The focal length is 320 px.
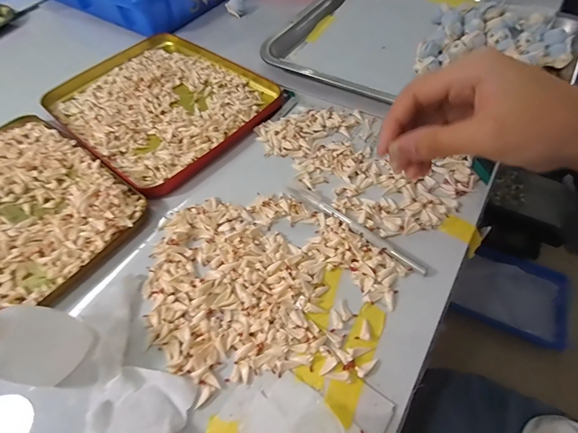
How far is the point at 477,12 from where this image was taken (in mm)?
415

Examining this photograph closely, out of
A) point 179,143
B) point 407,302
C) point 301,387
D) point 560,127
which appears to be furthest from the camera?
point 179,143

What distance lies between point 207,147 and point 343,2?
339 millimetres

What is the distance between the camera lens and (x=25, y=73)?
507mm

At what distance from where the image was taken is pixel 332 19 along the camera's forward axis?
1.538 feet

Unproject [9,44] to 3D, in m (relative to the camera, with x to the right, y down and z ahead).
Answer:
(-0.459, -0.282, 0.522)

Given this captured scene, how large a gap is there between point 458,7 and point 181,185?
1.395 ft

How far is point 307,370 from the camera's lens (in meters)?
0.214

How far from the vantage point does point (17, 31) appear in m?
0.535

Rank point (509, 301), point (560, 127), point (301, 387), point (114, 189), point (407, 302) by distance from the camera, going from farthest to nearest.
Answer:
point (509, 301)
point (114, 189)
point (407, 302)
point (301, 387)
point (560, 127)

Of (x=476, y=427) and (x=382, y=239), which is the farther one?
(x=476, y=427)

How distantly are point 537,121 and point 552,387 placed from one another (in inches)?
40.55

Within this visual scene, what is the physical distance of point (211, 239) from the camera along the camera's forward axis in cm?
27.2

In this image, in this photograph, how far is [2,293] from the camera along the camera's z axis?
0.835 ft

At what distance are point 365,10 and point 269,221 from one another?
38.8 centimetres

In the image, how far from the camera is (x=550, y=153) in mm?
177

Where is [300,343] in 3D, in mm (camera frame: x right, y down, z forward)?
(8, 89, 222)

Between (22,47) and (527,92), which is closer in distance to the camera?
(527,92)

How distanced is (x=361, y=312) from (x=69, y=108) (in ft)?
1.373

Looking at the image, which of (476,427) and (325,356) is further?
(476,427)

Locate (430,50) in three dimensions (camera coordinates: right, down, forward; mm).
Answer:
(170, -201, 383)

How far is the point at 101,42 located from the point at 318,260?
554mm

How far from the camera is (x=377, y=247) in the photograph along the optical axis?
25.9cm
